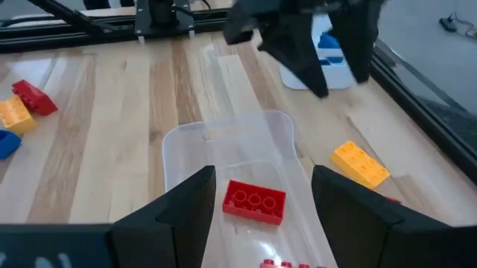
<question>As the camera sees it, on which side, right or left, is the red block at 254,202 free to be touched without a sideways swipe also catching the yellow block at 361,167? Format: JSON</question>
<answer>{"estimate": "left"}</answer>
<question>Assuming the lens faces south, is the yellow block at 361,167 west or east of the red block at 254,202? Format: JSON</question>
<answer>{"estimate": "west"}</answer>
